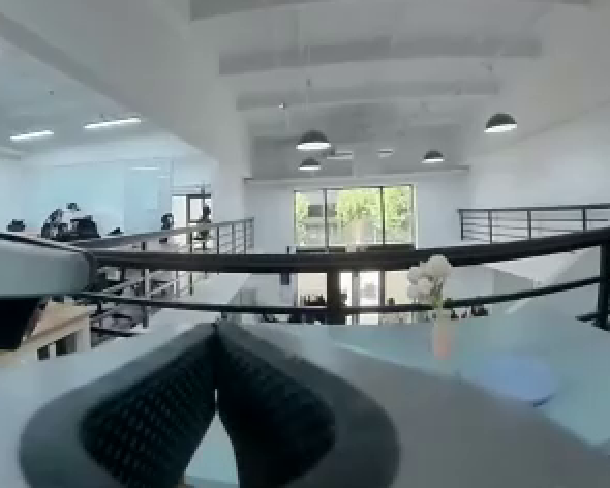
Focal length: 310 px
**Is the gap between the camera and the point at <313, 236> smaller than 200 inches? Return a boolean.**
False

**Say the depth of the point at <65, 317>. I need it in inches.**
42.6 inches

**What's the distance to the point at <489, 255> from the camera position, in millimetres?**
1337 millimetres

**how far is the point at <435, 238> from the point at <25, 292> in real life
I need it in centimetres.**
846.0 centimetres

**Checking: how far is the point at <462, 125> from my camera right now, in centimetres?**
750.0 centimetres

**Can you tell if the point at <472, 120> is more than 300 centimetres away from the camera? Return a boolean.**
True

